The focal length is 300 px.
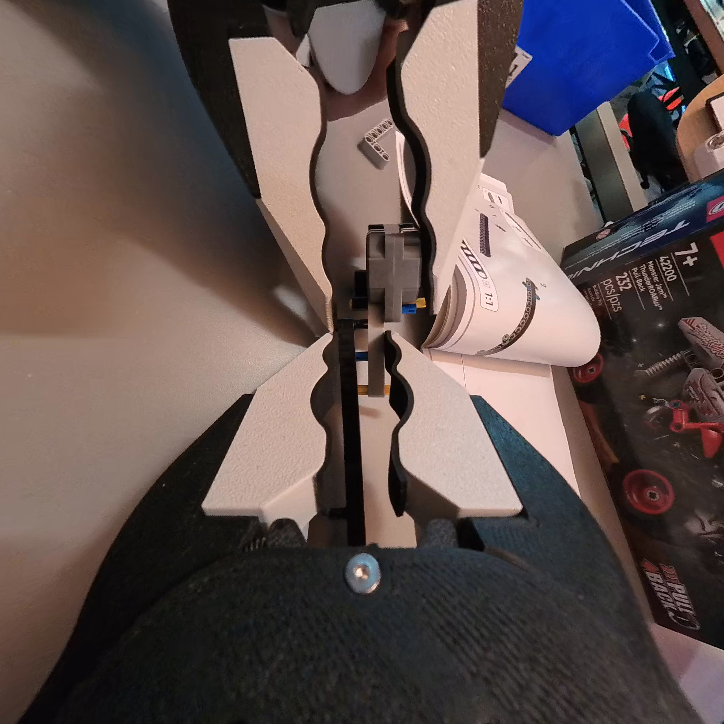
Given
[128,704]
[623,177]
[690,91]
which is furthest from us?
[690,91]

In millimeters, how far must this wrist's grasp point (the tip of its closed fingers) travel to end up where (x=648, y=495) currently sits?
247

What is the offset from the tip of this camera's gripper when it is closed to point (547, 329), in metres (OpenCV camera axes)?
(0.117, -0.006, 0.039)

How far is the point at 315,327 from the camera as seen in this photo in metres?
0.165

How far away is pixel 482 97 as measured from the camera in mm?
100

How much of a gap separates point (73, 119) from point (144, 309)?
3.74 inches

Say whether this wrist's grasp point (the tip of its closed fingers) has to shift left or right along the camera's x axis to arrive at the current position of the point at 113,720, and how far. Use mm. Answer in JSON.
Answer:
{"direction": "left", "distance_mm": 30}

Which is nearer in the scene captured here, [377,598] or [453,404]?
[377,598]

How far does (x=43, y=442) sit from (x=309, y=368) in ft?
0.322

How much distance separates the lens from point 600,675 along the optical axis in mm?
40

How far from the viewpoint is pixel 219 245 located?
0.503 ft

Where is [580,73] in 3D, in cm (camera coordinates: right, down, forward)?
(21.4, -28.2, 29.7)

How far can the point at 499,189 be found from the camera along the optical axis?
28.4cm

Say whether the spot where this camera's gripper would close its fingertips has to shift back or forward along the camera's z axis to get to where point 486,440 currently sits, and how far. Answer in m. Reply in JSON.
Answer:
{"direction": "back", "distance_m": 0.074}

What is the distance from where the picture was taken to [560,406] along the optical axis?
0.804ft

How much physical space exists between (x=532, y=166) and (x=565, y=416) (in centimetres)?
26.8

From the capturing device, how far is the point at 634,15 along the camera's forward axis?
0.250 metres

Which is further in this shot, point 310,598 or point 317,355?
point 317,355

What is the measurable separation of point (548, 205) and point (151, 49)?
0.349 metres

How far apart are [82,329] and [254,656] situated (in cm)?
13.5

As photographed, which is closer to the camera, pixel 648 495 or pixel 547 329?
pixel 547 329

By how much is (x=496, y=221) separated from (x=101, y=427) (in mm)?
287

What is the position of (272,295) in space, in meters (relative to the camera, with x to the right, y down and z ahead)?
(-0.047, -0.035, 0.159)

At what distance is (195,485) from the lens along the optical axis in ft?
0.220

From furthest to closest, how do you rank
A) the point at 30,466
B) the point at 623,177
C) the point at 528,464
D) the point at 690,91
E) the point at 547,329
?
the point at 690,91 → the point at 623,177 → the point at 547,329 → the point at 30,466 → the point at 528,464

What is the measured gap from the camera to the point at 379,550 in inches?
2.08

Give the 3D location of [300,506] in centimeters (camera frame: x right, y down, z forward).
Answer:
(-1.4, 3.3, 6.9)
